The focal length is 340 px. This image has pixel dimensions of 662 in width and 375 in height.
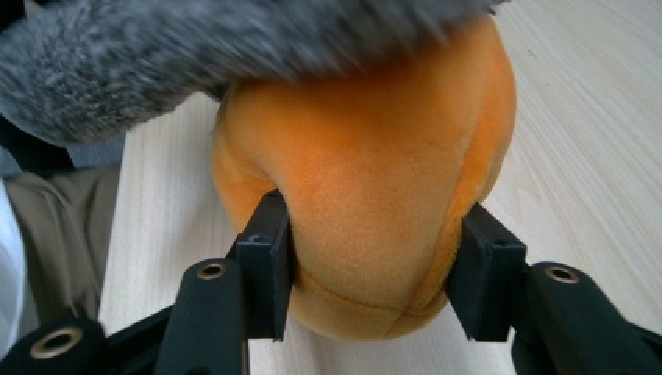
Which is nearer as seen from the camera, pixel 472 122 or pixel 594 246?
pixel 472 122

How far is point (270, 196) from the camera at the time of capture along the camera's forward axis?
0.092 meters

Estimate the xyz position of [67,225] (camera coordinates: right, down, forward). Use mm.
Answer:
(-204, 30, 261)

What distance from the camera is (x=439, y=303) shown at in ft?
0.286

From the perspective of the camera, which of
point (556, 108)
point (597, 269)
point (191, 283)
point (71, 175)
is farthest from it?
point (71, 175)

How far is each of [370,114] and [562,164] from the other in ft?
0.751

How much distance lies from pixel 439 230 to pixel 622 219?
21.7cm

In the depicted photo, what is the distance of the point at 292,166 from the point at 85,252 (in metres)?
0.261

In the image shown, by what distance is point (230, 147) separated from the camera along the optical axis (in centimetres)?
9.6

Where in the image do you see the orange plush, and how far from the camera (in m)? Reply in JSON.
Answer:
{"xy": [367, 194], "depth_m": 0.076}

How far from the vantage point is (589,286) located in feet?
0.205

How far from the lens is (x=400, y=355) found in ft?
0.531

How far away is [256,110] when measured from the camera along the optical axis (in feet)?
0.283

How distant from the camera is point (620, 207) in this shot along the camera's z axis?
0.225 meters

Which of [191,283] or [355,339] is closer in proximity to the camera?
[191,283]

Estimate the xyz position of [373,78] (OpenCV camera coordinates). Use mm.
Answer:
(10, -24, 76)

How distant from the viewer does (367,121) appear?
76mm

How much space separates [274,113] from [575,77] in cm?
33.2
